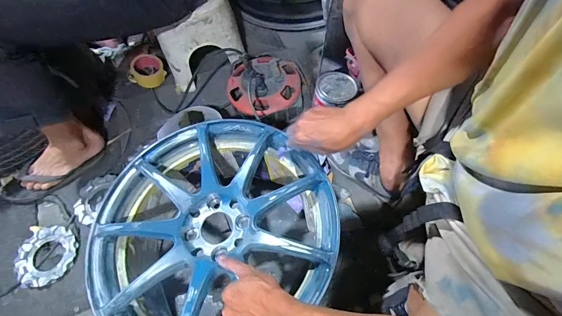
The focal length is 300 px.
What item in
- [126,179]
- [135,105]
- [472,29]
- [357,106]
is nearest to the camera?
[472,29]

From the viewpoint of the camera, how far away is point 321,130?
473 mm

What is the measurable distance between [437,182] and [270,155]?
0.33 metres

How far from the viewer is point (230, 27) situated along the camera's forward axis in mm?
826

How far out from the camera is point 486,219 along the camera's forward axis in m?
0.27

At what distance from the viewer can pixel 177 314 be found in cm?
62.3

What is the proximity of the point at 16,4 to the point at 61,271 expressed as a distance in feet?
1.83

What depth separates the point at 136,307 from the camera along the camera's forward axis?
502 mm

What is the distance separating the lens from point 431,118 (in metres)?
0.47

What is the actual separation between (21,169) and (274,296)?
80.7 cm

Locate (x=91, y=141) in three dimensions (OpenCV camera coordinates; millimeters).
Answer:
(-516, -44, 808)

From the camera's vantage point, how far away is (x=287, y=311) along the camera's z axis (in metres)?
0.35

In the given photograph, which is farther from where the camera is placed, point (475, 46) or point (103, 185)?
point (103, 185)

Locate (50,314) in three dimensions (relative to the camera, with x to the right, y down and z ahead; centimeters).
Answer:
(-50.6, 34.3, 65.3)

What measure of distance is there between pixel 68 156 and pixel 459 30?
89.4 cm

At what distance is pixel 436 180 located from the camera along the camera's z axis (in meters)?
0.40

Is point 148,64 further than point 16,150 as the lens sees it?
Yes

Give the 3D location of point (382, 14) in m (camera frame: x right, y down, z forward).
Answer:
(0.163, -0.230, 0.477)

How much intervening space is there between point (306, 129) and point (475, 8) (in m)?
0.26

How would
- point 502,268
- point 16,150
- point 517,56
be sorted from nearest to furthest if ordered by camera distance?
point 502,268, point 517,56, point 16,150

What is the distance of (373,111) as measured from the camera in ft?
1.41

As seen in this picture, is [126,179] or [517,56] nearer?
[517,56]

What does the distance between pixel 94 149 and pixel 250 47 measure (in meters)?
0.57
